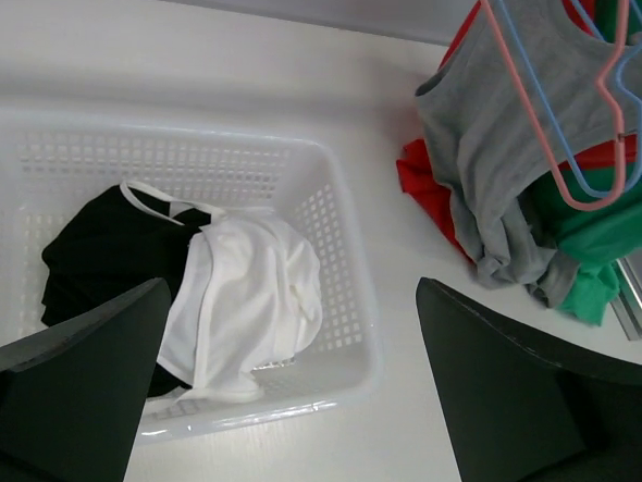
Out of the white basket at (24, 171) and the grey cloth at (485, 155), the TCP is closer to the white basket.
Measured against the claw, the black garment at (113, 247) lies left.
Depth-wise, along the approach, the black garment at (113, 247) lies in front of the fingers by 12.8 centimetres.
